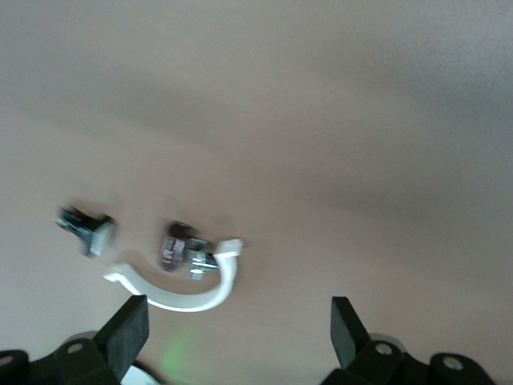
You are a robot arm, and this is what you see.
How far apart sideways are the gripper tips and the clip near 88,229, and in what direction?
Around 0.196 m to the left.
Let me know the depth of the clip near 88,229.
Roughly 0.373 m.
Vertical offset of the clip near 88,229 w.r.t. gripper axis, tool frame.
Go 0.003 m up.
